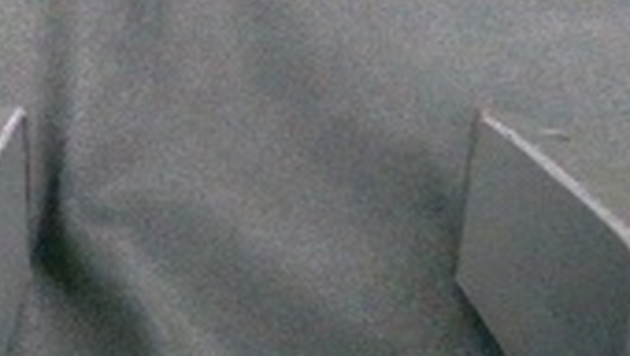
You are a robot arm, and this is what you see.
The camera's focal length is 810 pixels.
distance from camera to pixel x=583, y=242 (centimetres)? ~8.3cm.
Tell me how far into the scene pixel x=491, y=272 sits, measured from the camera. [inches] ~3.9in.
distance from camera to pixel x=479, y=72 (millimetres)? ~133mm.
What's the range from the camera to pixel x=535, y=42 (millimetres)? ~144mm.
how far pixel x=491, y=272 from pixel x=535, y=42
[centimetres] ~5.9cm.
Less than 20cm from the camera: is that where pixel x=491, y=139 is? Yes.
